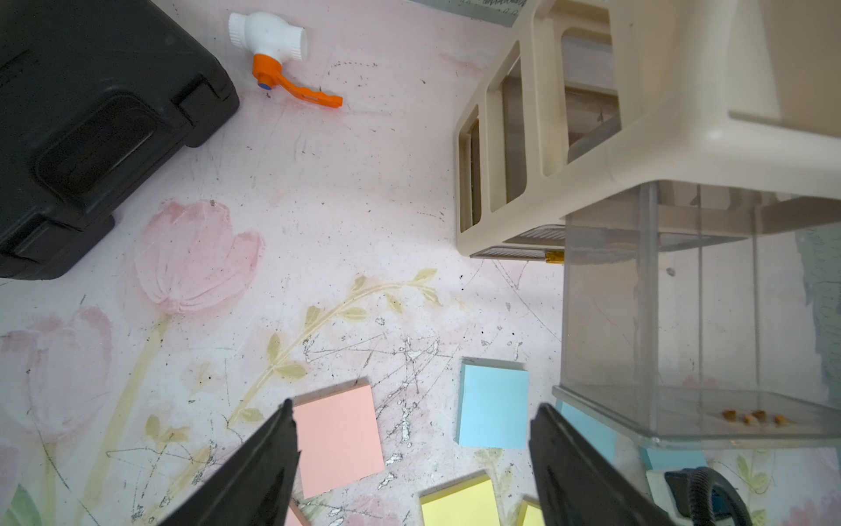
TCP approach offset of the black case at 115,92 ... 21 centimetres
the black case at 115,92 vertical displacement from TCP boresight, wrist camera ... 9 centimetres up
tool tip to the orange-handled valve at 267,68 along axis ... 29 centimetres
the orange-handled valve vertical alignment error from the gripper axis, hand camera ... 11 centimetres up
